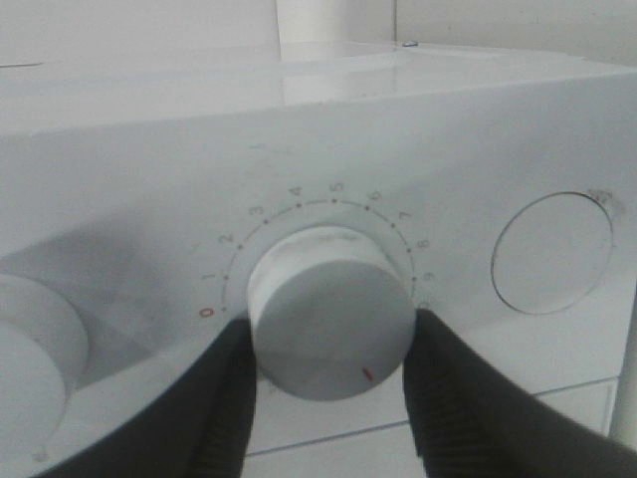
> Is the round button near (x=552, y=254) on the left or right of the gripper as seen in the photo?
right
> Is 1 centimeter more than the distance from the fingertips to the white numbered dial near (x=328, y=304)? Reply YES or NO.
NO
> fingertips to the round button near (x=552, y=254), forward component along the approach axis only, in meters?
approx. 0.016 meters
